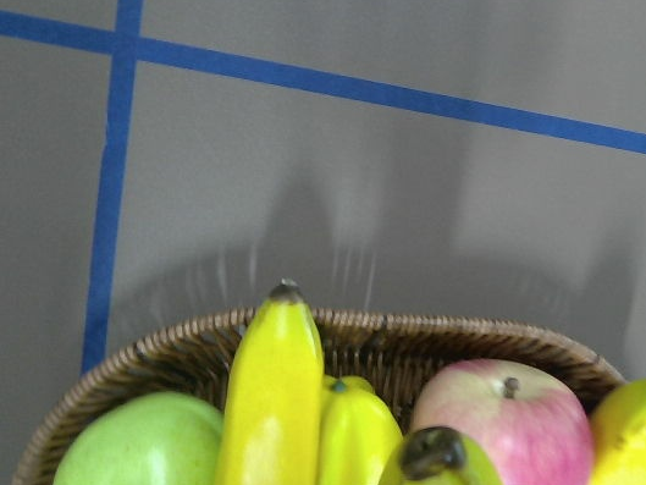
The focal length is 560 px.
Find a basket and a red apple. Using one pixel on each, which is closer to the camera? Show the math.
Basket: pixel (397, 351), depth ≈ 27.5 cm
Red apple: pixel (519, 412), depth ≈ 23.2 cm
Comparison: 23.2 < 27.5
Answer: red apple
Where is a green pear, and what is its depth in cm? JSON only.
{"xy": [148, 455], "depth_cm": 21.6}
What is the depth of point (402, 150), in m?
0.275
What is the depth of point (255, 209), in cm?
26.8
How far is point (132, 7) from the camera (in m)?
0.242
